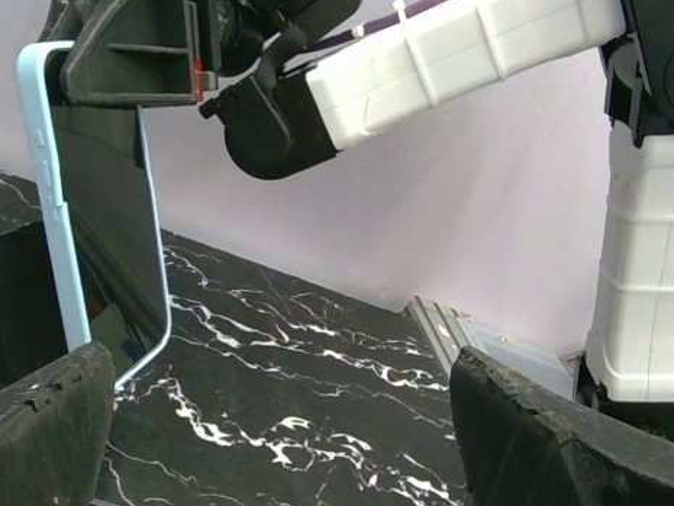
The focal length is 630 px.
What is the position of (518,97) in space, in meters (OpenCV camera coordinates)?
(0.180, -0.155, 0.648)

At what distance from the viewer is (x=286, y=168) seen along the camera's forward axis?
403 mm

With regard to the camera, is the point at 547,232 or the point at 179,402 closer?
the point at 179,402

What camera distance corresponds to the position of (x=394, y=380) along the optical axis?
58.8 centimetres

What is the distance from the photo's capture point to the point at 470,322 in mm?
785

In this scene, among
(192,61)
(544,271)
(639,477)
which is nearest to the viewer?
(639,477)

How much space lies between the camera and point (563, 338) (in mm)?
852

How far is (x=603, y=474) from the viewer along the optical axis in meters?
0.079

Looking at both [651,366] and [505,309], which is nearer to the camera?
[651,366]

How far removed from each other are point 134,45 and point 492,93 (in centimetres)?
44.1

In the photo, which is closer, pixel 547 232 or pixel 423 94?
pixel 423 94

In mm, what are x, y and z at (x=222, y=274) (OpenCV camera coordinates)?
(-107, 20, 579)

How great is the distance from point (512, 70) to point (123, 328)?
0.270 metres

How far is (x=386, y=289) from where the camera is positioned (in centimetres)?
73.3

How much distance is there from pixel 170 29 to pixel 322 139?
127 millimetres

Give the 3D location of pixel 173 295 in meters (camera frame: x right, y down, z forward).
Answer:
(-0.137, 0.035, 0.513)

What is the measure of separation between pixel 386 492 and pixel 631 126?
0.957 ft

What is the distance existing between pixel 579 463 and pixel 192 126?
540mm

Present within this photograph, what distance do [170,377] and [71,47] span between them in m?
0.247

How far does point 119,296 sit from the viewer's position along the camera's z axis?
0.903 feet

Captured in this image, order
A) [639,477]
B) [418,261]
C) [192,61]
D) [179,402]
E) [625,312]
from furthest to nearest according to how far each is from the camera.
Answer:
[418,261], [625,312], [179,402], [192,61], [639,477]

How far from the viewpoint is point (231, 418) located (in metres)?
0.426

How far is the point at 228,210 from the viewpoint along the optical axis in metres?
0.626
